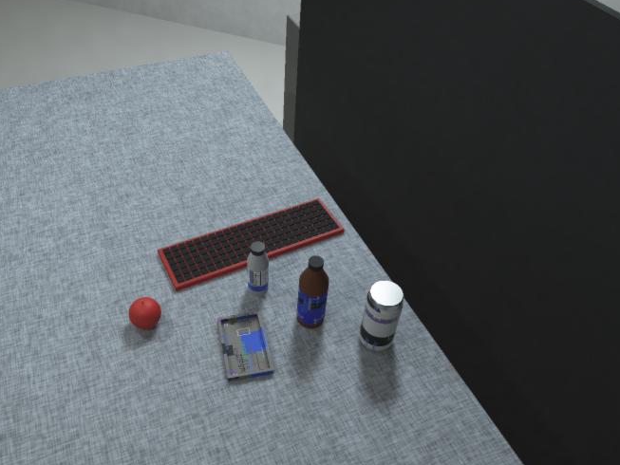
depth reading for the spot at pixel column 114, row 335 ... 45.7 in
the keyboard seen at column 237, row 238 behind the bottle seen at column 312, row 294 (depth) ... 9.0 in
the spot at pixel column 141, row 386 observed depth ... 42.6 in
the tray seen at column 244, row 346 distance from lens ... 45.6 in
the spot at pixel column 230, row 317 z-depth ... 47.0 in
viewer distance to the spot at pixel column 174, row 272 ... 49.9 in
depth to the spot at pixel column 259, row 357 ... 45.0 in
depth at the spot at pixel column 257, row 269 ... 47.1 in
